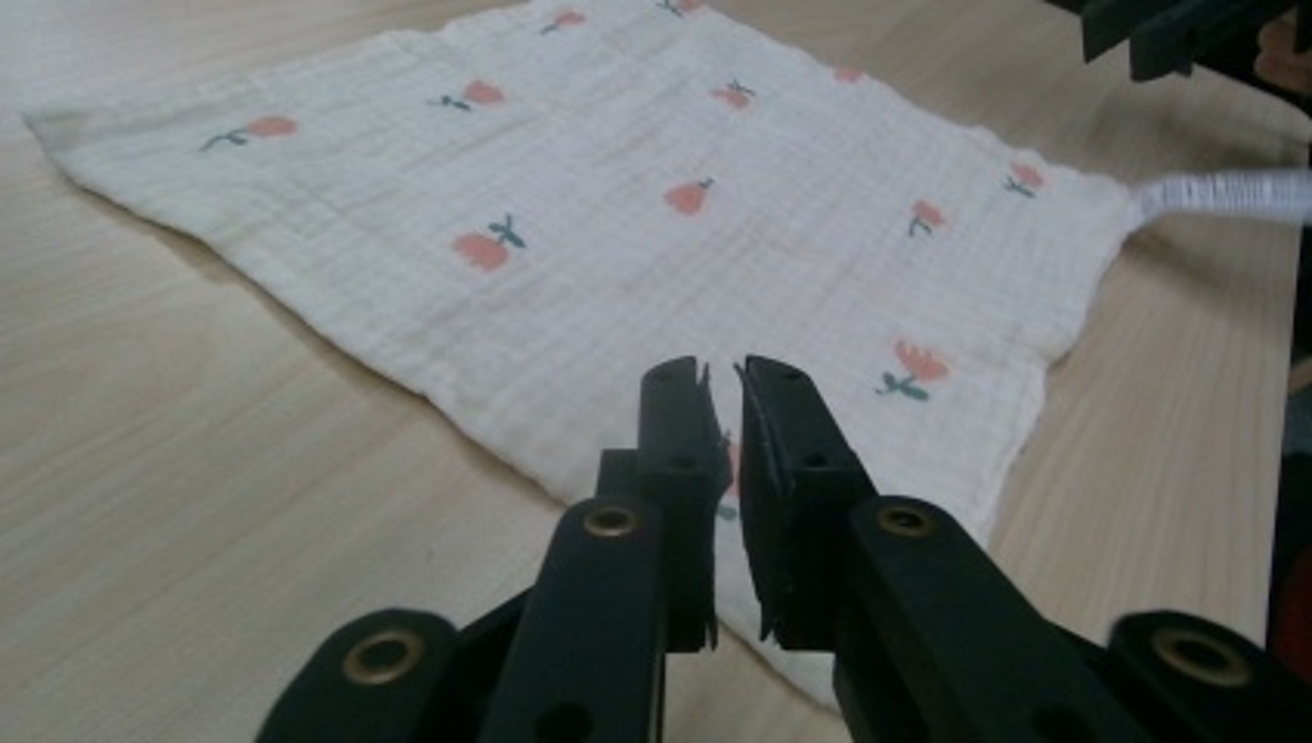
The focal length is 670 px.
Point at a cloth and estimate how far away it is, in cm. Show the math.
Pixel: (552, 193)
Edges: (232, 79), (1030, 424)
Size in the image = sqrt((1030 - 232)^2 + (424 - 79)^2) = 869 px
Physical size ≈ 29.4 cm
Distance = focal length * physical size / size in the image = 670 * 29.4 / 869 = 22.7 cm
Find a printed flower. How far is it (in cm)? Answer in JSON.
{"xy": [267, 128], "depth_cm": 22.6}
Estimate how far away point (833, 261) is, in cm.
23.4
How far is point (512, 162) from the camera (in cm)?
23.8
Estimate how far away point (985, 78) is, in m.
0.37
